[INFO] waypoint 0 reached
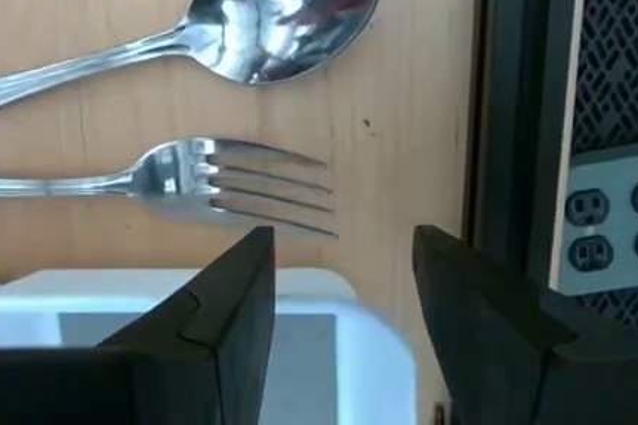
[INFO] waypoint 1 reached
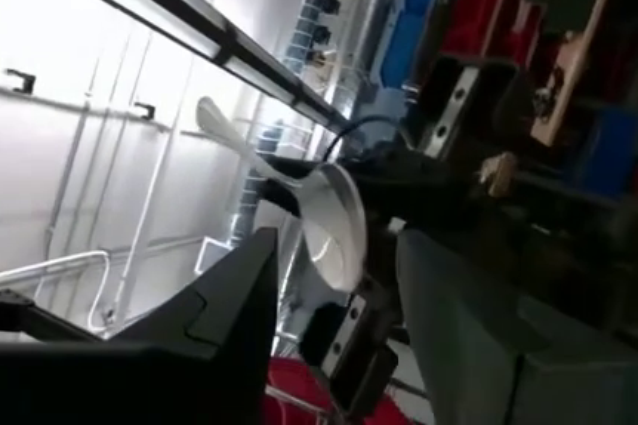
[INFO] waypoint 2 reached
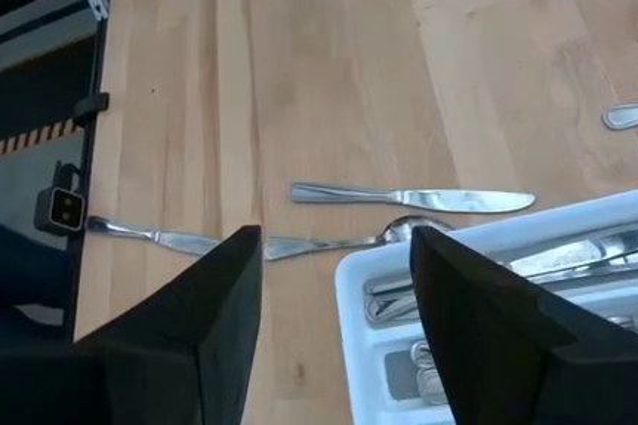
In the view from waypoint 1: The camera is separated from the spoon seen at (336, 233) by 19.7 cm.
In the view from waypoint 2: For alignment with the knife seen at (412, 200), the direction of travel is right.
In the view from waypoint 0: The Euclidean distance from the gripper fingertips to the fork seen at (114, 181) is 8.0 cm.
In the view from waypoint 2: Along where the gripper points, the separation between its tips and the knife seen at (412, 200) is 28.8 cm.
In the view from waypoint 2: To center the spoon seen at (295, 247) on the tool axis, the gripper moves 1.0 cm left and 17.9 cm down.
